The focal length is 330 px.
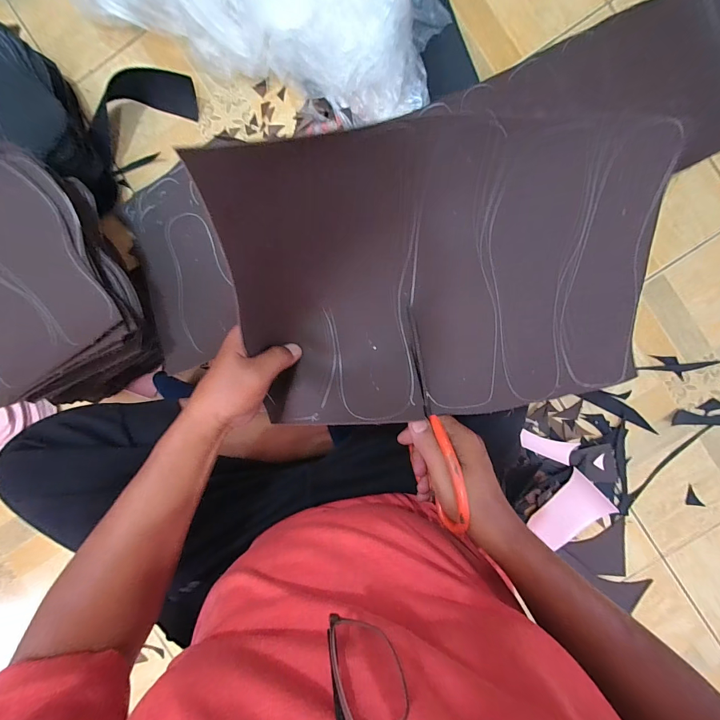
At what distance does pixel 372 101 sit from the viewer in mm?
511

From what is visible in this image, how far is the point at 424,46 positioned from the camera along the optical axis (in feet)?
1.676

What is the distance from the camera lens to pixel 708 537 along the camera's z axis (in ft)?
1.717

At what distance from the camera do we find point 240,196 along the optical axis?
22.0 centimetres

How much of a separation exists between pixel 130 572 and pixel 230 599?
82 mm

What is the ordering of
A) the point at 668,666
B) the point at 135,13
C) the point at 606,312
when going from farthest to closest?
1. the point at 135,13
2. the point at 606,312
3. the point at 668,666

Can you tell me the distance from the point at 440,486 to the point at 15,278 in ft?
1.855

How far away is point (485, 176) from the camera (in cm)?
28.2

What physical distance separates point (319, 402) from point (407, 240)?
0.170 meters

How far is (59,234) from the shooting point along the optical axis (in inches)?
16.45

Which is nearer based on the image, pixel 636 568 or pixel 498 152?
pixel 498 152

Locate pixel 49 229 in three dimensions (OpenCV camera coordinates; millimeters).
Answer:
(-393, -165, 416)

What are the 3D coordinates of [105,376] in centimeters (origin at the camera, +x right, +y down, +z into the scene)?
(-35.3, 2.3, 45.5)

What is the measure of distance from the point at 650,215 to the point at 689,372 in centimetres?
35.4

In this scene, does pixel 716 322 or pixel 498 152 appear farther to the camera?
pixel 716 322

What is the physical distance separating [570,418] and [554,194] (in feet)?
1.223

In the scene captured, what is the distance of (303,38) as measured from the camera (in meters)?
0.424

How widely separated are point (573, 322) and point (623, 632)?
0.271m

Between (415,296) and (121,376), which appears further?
(121,376)

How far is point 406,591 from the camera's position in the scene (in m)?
0.249

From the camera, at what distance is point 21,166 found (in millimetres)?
408

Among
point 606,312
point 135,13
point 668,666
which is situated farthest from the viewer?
point 135,13

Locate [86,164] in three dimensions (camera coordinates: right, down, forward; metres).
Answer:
(-0.434, -0.309, 0.519)
